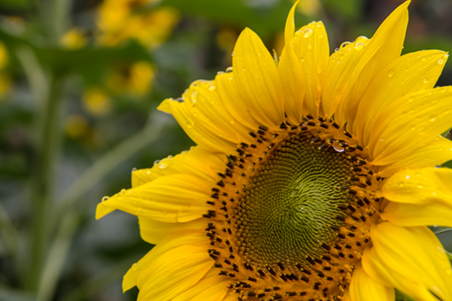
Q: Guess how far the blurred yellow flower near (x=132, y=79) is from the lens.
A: 115.6 cm
